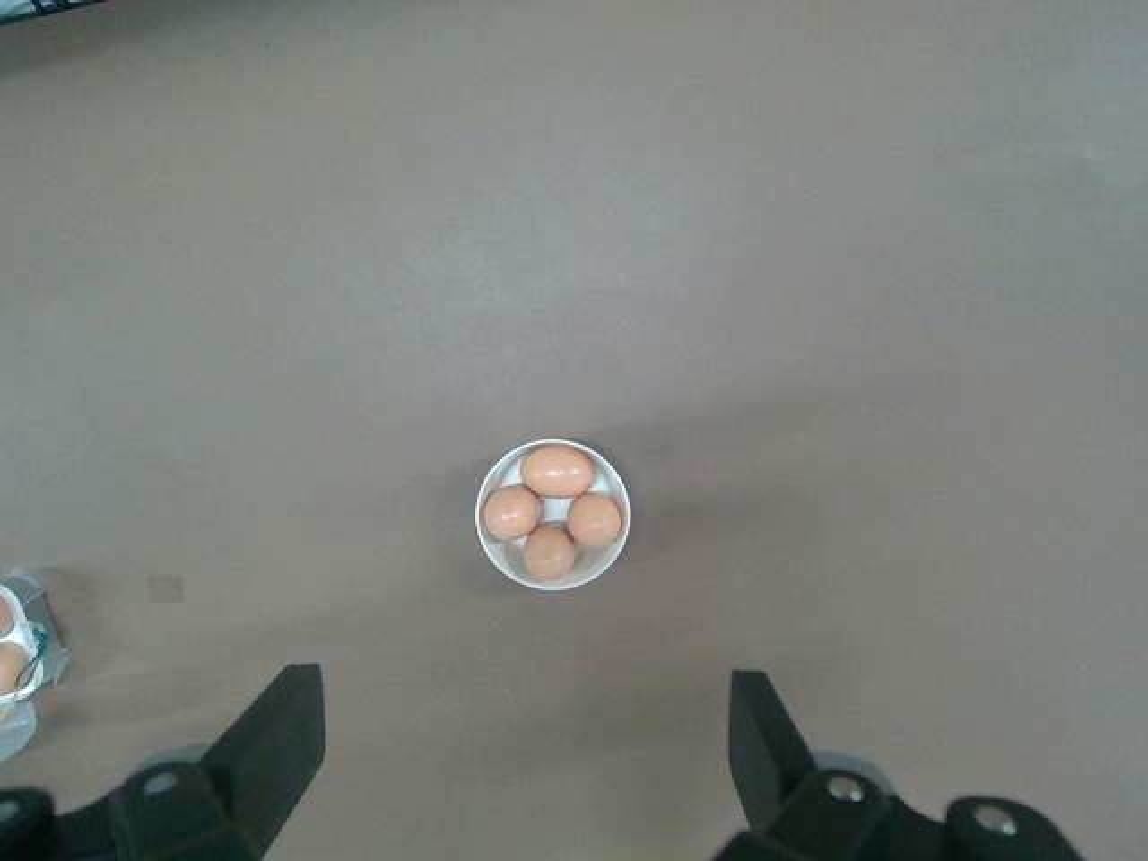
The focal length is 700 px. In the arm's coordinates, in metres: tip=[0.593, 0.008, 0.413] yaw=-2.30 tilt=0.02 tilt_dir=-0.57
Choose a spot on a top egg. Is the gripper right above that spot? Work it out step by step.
Top egg: at (556, 470)
Going straight down, the gripper lands at: (561, 464)
Gap right in the picture ~ -0.003 m
Gap up in the picture ~ -0.004 m
Picture right, in the arm's axes = (cos(yaw), sin(yaw)) = (cos(-2.30), sin(-2.30)) = (-0.666, -0.746)
Picture up, in the arm's axes = (-sin(yaw), cos(yaw)) = (0.746, -0.666)
Move = gap right * picture right + gap up * picture up = -0.003 * (-0.666, -0.746) + (-0.004) * (0.746, -0.666) = (-0.001, 0.005) m
Target = tip + move = (0.593, 0.008) + (-0.001, 0.005) = (0.592, 0.013) m
Distance to move = sqrt((-0.001)**2 + 0.005**2) = 0.005 m
Lined up (within 0.02 m)? 0.005 < 0.02, so yes
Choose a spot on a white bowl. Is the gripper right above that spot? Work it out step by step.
White bowl: at (592, 564)
Going straight down, the gripper lands at: (561, 464)
Gap right in the picture ~ 0.023 m
Gap up in the picture ~ -0.080 m
Picture right, in the arm's axes = (cos(yaw), sin(yaw)) = (cos(-2.30), sin(-2.30)) = (-0.666, -0.746)
Picture up, in the arm's axes = (-sin(yaw), cos(yaw)) = (0.746, -0.666)
Move = gap right * picture right + gap up * picture up = 0.023 * (-0.666, -0.746) + (-0.080) * (0.746, -0.666) = (-0.075, 0.036) m
Target = tip + move = (0.593, 0.008) + (-0.075, 0.036) = (0.518, 0.044) m
Distance to move = sqrt((-0.075)**2 + 0.036**2) = 0.083 m
Lined up (within 0.02 m)? 0.083 >= 0.02, so no
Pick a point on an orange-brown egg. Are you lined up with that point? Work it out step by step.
Orange-brown egg: at (547, 555)
Going straight down, the gripper lands at: (561, 464)
Gap right in the picture ~ -0.011 m
Gap up in the picture ~ -0.069 m
Picture right, in the arm's axes = (cos(yaw), sin(yaw)) = (cos(-2.30), sin(-2.30)) = (-0.666, -0.746)
Picture up, in the arm's axes = (-sin(yaw), cos(yaw)) = (0.746, -0.666)
Move = gap right * picture right + gap up * picture up = -0.011 * (-0.666, -0.746) + (-0.069) * (0.746, -0.666) = (-0.044, 0.054) m
Target = tip + move = (0.593, 0.008) + (-0.044, 0.054) = (0.549, 0.062) m
Distance to move = sqrt((-0.044)**2 + 0.054**2) = 0.070 m
Lined up (within 0.02 m)? 0.070 >= 0.02, so no
